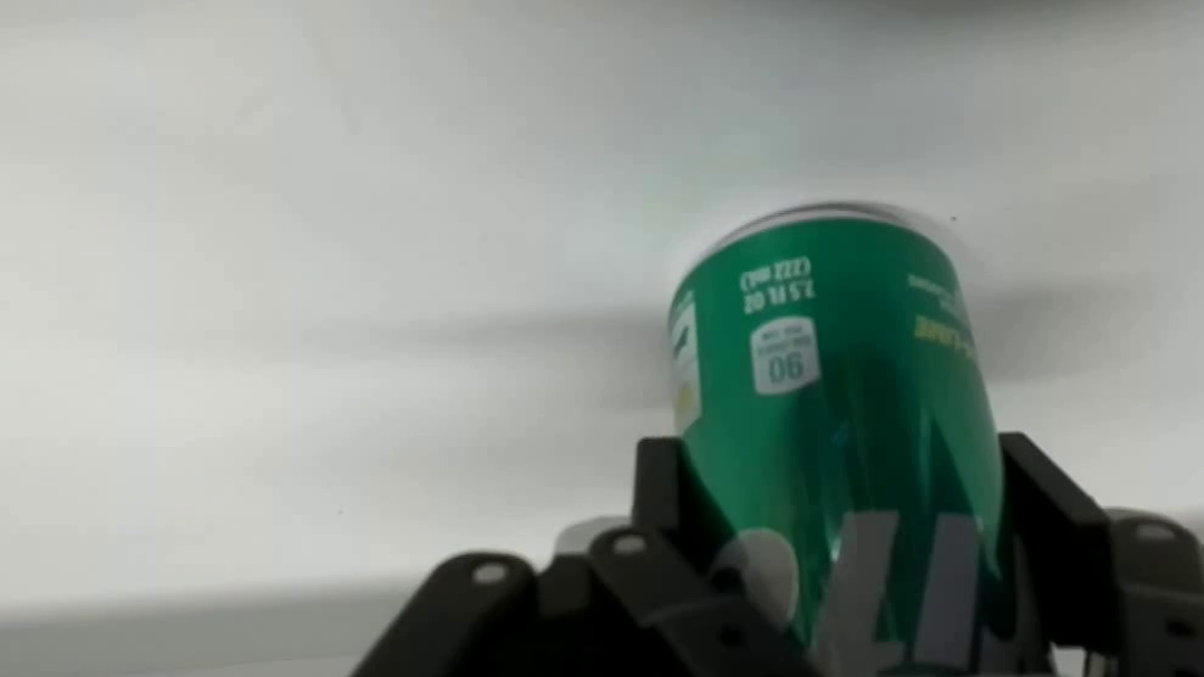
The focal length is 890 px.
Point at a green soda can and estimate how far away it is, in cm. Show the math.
Position in the image: (833, 414)
Opposite edges: (696, 490), (991, 418)
Size in pixels = sqrt((991 - 696)^2 + (490 - 418)^2) = 304 px
Physical size ≈ 4.9 cm
Depth = focal length * physical size / size in pixels = 890 * 4.9 / 304 = 14.3 cm
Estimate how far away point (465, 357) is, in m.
0.19
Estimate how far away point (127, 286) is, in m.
0.17
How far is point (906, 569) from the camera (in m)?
0.12
